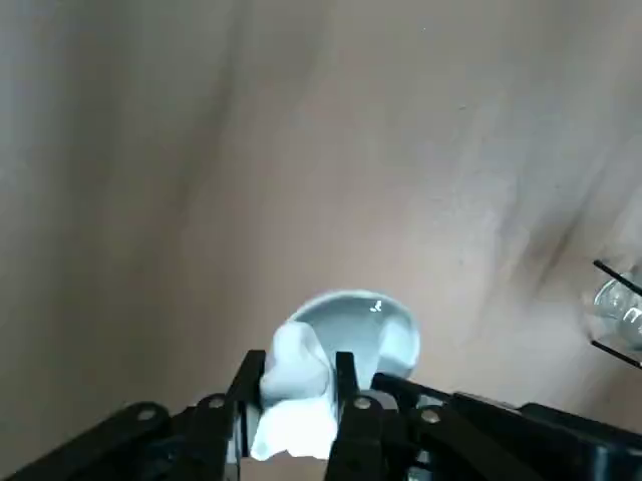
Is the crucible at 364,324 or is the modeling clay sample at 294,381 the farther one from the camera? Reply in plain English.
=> That would be the crucible.
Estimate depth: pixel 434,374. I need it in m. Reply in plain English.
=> Pixel 434,374 sits about 0.418 m away.
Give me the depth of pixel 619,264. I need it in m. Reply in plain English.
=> Looks like 0.409 m.
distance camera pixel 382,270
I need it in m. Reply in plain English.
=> It's roughly 0.352 m from the lens.
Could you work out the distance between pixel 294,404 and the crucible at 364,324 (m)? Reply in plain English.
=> Approximately 0.057 m.
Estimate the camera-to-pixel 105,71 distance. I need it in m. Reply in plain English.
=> Close to 0.247 m.
